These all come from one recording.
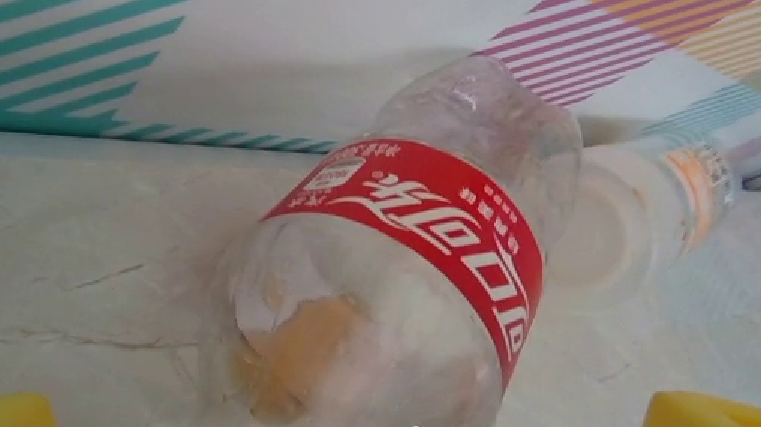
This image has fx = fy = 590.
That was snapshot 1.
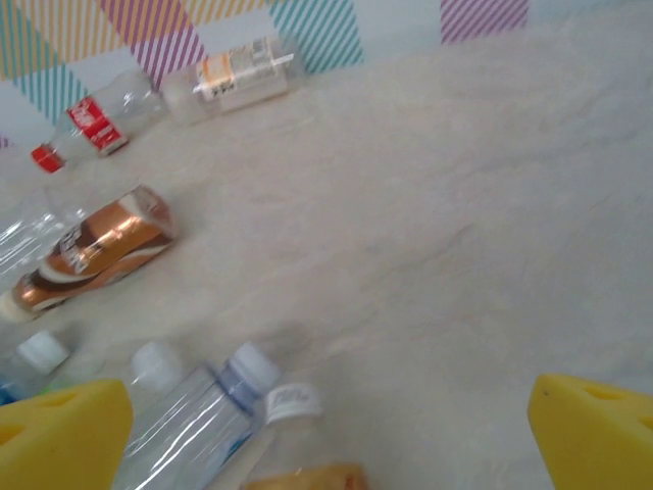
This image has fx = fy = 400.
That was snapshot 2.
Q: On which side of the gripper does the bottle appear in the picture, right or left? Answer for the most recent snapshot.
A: left
